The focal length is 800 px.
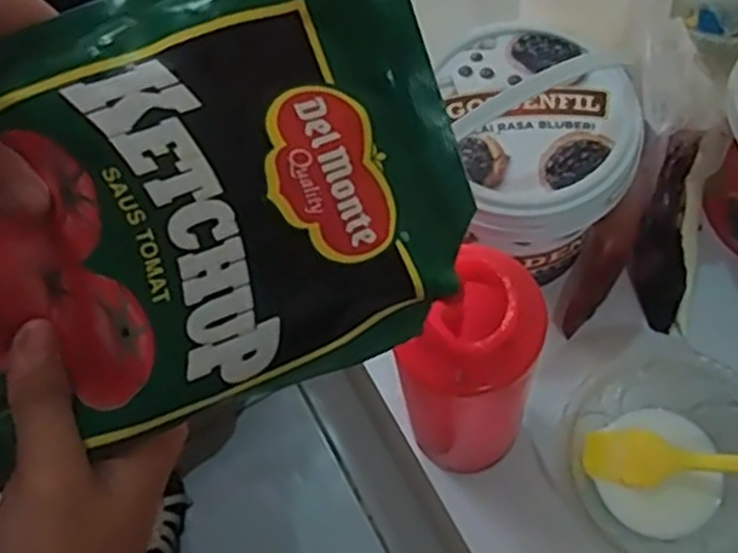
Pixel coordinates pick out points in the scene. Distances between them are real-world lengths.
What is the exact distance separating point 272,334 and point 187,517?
43.08 inches

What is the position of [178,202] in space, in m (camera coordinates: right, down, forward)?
(-0.060, -0.024, 0.259)

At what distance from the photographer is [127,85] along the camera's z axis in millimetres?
257

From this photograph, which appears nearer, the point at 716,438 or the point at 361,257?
the point at 361,257

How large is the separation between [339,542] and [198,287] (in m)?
1.072

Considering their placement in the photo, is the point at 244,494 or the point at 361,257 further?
the point at 244,494

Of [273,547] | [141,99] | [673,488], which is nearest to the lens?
[141,99]

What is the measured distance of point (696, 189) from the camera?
1.616 ft

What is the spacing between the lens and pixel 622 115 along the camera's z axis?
0.414 m

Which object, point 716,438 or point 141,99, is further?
point 716,438

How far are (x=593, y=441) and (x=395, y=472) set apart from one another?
852 millimetres

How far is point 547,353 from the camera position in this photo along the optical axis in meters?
0.498

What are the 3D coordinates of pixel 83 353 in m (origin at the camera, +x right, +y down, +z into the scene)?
(-0.095, 0.026, 0.275)

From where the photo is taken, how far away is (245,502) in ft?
4.233

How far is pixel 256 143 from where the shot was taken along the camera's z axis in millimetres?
261

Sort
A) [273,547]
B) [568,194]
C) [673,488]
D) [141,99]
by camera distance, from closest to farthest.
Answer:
1. [141,99]
2. [568,194]
3. [673,488]
4. [273,547]

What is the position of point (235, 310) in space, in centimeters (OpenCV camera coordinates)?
(-4.4, 1.1, 26.8)

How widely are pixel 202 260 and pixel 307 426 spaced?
42.77 inches

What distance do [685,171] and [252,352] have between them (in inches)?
13.02

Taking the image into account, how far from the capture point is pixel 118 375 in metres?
0.274

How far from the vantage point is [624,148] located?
404mm

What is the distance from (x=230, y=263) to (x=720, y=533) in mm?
318

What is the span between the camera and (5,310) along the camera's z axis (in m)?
0.273
